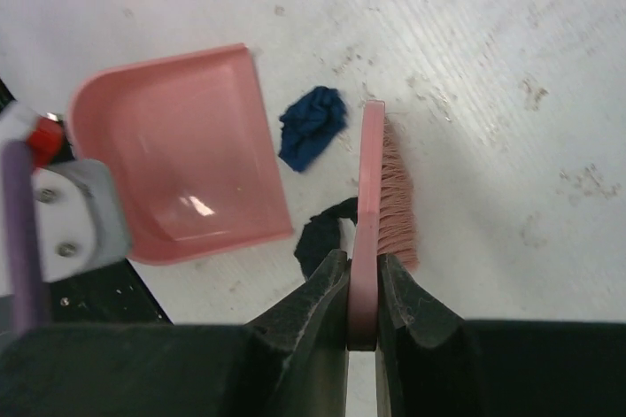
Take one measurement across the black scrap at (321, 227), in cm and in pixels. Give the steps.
True size ≈ 3.2 cm
Endpoints: (311, 217), (339, 246)
Size in pixels = √((339 − 311)² + (246 − 217)²) = 40 px
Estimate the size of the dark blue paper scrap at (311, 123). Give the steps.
True size ≈ 6.4 cm
Endpoints: (280, 157), (339, 93)
Size in pixels = √((339 − 280)² + (157 − 93)²) = 87 px
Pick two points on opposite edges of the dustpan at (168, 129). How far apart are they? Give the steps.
True size ≈ 15.2 cm
Endpoints: (153, 60), (198, 256)
Size in pixels = √((198 − 153)² + (256 − 60)²) = 201 px
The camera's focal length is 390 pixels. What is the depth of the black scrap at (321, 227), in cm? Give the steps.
Distance = focal length × true size / size in pixels = 390 × 3.2 / 40 = 31.2 cm
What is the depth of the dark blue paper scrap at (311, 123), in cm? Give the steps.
Distance = focal length × true size / size in pixels = 390 × 6.4 / 87 = 28.7 cm
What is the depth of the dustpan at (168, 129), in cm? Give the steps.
Distance = focal length × true size / size in pixels = 390 × 15.2 / 201 = 29.5 cm
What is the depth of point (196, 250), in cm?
30.9
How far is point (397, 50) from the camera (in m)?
0.263
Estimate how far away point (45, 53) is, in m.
0.320
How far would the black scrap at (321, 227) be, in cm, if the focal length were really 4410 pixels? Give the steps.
Distance = focal length × true size / size in pixels = 4410 × 3.2 / 40 = 352.8 cm
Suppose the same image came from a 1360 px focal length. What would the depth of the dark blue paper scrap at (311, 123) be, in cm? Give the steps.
Distance = focal length × true size / size in pixels = 1360 × 6.4 / 87 = 100.0 cm
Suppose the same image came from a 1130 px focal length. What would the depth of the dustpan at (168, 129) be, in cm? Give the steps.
Distance = focal length × true size / size in pixels = 1130 × 15.2 / 201 = 85.5 cm
